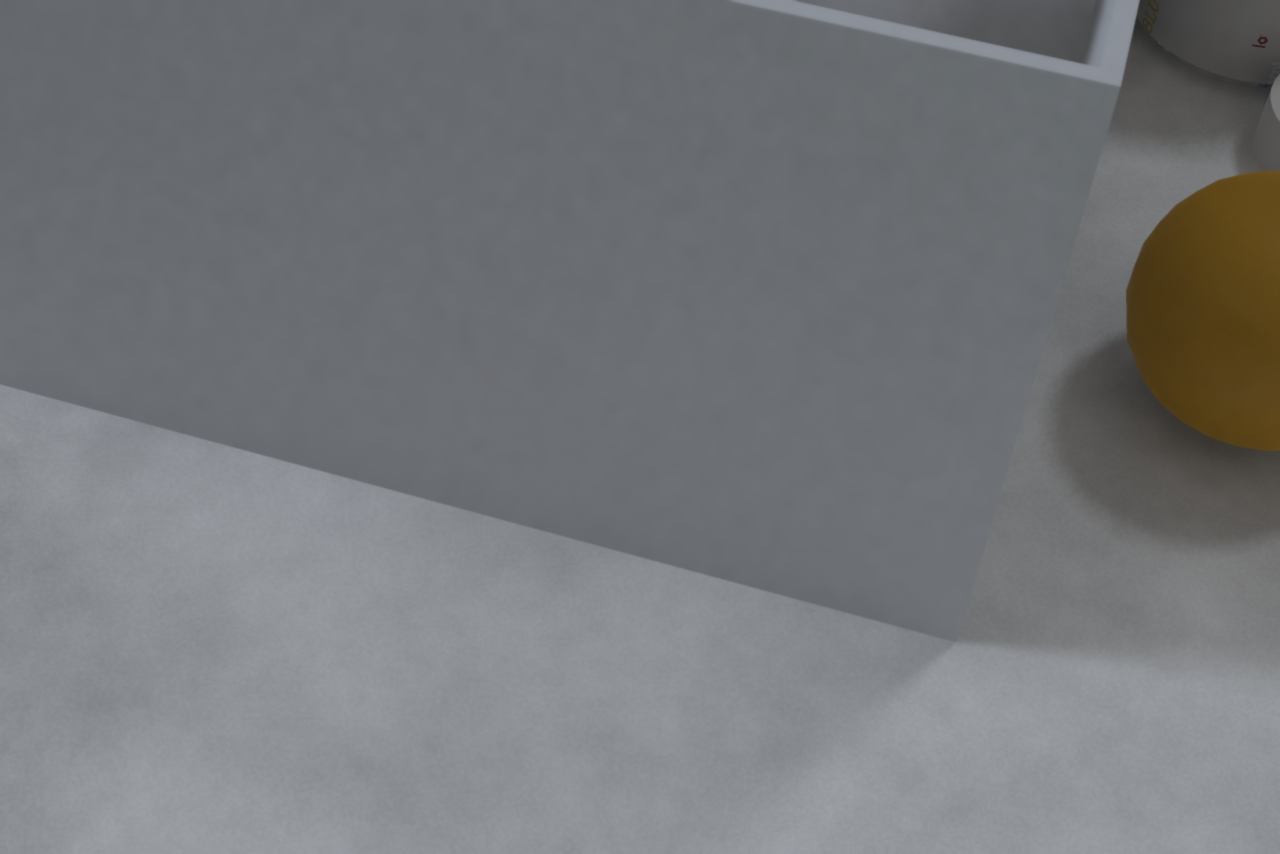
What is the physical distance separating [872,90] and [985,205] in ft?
0.11

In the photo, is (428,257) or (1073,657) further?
(1073,657)

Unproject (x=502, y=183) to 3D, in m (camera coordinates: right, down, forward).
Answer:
(-0.028, -0.050, 0.397)

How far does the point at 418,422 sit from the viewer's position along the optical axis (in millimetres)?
463

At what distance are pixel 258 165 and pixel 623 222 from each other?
0.08 metres

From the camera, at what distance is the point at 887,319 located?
392 mm

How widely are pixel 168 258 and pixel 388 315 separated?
55mm

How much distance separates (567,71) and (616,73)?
0.01 m

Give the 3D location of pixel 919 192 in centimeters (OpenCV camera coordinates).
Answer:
(5.3, -4.5, 36.6)

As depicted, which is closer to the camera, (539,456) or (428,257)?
(428,257)

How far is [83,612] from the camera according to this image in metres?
0.46

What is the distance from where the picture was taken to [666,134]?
1.226ft

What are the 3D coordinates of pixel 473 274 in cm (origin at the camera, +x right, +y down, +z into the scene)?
(-3.6, -3.3, 41.9)

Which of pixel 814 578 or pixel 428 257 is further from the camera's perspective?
pixel 814 578

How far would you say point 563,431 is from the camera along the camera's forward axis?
44.9 cm

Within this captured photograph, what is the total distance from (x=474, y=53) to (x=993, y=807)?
0.20m

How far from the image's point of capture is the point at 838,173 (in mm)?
368

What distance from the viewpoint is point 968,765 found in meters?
0.44

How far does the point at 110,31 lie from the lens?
39.8 centimetres

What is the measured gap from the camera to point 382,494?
0.48 meters

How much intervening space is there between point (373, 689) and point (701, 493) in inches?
3.51
